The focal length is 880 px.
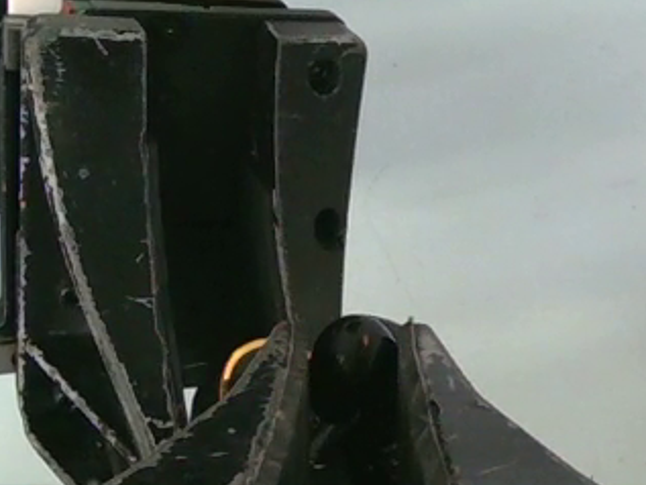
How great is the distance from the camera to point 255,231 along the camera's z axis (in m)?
0.20

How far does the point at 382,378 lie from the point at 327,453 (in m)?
0.01

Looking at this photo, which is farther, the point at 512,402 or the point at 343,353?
the point at 512,402

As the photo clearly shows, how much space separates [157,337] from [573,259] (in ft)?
1.46

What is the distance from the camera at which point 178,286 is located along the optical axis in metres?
0.21

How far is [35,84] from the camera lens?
0.529ft

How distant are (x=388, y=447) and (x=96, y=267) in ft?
0.22

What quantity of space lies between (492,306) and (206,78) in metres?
0.39

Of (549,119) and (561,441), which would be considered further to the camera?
(549,119)

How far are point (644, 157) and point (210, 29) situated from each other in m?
0.50

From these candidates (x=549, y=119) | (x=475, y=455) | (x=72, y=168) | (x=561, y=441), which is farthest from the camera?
(x=549, y=119)

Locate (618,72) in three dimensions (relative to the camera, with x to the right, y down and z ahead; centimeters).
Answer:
(22.7, -13.0, 66.1)

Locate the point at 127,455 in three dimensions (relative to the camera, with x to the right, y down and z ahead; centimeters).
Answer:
(-3.9, 4.3, 18.0)

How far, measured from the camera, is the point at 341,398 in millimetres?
136

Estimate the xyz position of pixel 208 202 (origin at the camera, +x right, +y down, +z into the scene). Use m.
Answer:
(-0.026, -0.009, 0.202)

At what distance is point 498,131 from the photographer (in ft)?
2.05

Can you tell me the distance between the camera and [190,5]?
0.610ft

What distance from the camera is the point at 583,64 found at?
0.66 metres

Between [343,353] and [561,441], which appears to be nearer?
[343,353]

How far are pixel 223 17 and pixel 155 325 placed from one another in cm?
6.5

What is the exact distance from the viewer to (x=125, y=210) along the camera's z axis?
0.560ft

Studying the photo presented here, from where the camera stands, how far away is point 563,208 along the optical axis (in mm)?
589

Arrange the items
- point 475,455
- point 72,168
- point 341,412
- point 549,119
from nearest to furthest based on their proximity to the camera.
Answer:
point 475,455, point 341,412, point 72,168, point 549,119
